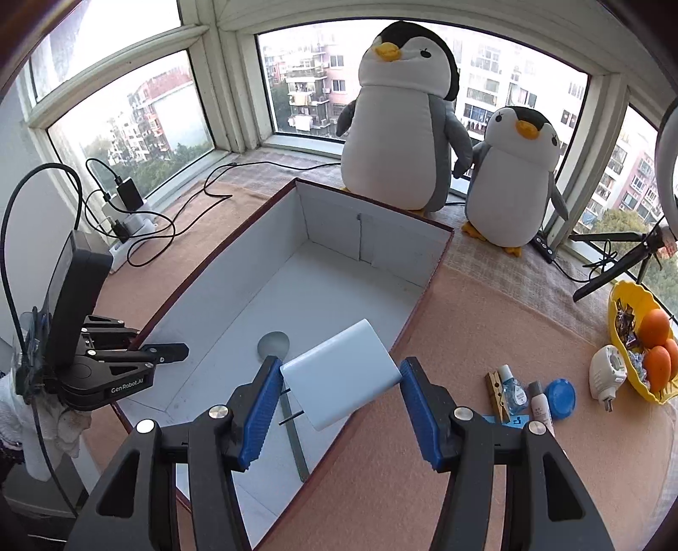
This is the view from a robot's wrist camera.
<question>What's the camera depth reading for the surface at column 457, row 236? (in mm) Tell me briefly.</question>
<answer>About 362 mm.</answer>
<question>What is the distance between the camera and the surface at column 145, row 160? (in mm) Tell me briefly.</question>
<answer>Looks like 409 mm.</answer>
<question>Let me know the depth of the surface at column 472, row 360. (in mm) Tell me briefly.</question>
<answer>255 mm.</answer>
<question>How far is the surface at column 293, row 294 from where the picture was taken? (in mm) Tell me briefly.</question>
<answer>315 mm, roughly.</answer>
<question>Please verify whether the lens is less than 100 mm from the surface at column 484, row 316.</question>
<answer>No</answer>
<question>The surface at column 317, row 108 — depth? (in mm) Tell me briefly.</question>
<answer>467 mm, roughly.</answer>
